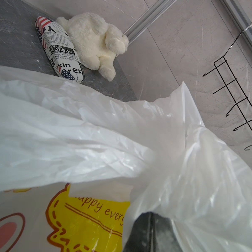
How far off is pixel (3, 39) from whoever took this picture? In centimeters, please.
28.7 centimetres
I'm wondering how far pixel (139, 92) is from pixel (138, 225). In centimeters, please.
63.4 centimetres
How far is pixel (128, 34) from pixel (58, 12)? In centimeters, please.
28.4 centimetres
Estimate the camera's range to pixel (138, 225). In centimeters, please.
6.8 centimetres
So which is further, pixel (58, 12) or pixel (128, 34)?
pixel (128, 34)
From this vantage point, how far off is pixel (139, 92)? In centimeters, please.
66.7 centimetres
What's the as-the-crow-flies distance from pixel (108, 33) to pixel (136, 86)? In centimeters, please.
30.8 centimetres
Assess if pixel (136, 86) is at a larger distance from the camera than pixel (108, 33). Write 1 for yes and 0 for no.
1
